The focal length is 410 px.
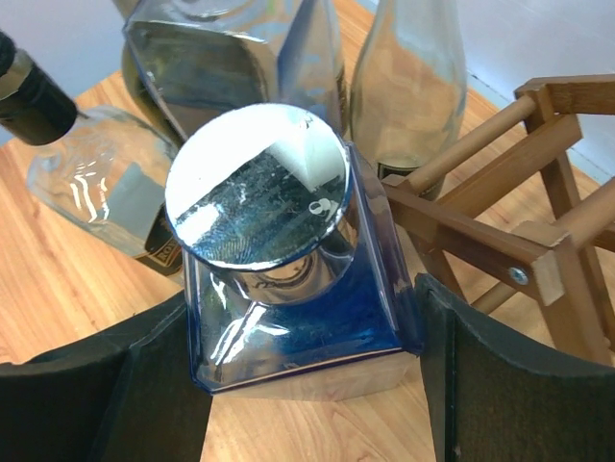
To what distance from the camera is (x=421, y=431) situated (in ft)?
1.066

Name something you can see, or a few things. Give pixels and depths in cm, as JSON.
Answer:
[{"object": "wine rack", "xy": [550, 254], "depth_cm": 13.1}, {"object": "blue wine bottle", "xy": [265, 192], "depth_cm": 7.2}]

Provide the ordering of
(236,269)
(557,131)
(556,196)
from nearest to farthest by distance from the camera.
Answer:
1. (236,269)
2. (557,131)
3. (556,196)

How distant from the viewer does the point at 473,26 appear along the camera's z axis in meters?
0.418

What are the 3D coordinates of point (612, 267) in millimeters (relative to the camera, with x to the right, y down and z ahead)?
(273, 32, 348)

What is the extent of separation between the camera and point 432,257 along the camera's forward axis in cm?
22.5

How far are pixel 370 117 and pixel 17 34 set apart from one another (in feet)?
1.422

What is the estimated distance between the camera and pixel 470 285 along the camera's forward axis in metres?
0.361

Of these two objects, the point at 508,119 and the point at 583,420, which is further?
the point at 508,119

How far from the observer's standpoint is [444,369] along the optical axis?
0.100 metres

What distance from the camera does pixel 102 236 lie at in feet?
0.779

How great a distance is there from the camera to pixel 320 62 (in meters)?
0.171

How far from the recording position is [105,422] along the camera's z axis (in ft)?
0.231

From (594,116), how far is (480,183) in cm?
25.6

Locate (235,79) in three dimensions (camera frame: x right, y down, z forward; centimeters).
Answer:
(-2.5, -5.3, 14.5)

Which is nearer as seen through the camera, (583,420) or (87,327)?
(583,420)

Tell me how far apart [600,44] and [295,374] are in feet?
1.247

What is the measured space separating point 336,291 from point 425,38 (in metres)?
0.176
